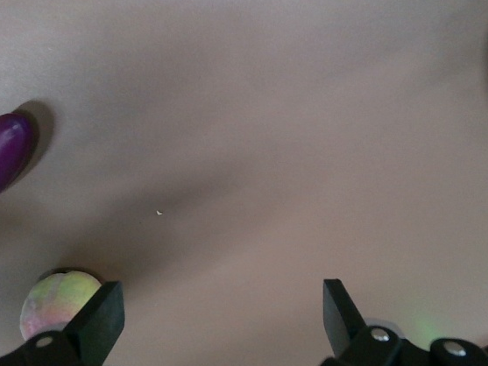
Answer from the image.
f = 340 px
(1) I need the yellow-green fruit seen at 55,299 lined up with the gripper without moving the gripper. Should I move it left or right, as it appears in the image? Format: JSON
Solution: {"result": "right"}
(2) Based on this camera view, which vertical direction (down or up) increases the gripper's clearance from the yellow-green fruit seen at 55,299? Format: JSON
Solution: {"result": "up"}
